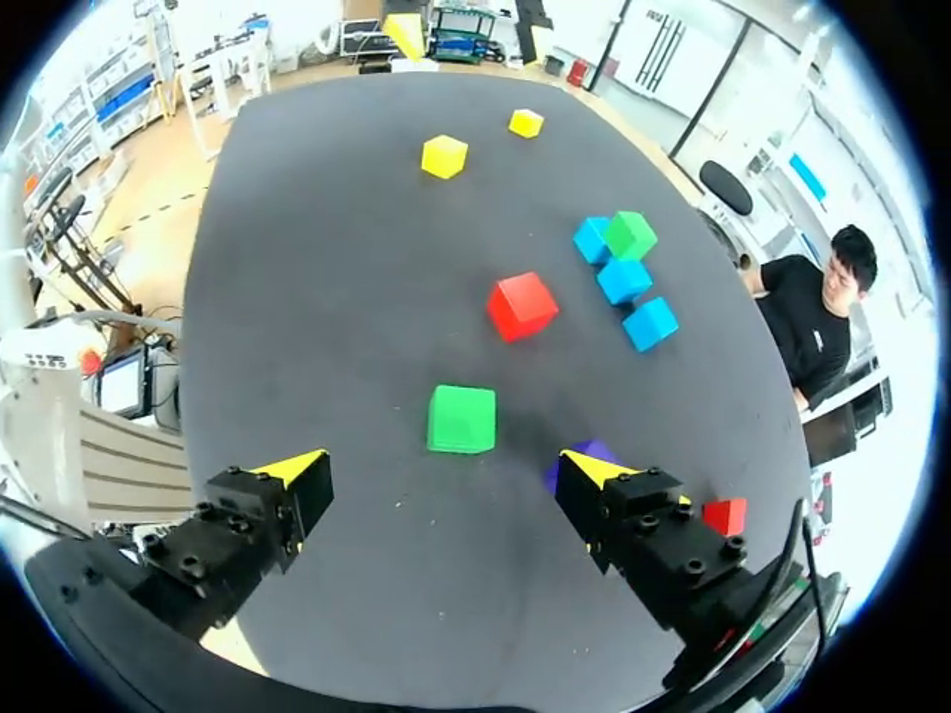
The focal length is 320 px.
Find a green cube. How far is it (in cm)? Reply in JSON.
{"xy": [461, 409], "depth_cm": 14.6}
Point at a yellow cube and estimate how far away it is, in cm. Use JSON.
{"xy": [443, 152], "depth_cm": 24.3}
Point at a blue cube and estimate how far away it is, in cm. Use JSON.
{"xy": [651, 323], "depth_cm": 20.0}
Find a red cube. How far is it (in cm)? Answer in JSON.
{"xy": [523, 308], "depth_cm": 17.9}
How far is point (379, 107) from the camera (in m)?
0.322
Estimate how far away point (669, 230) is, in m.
0.311
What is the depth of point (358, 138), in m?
0.280
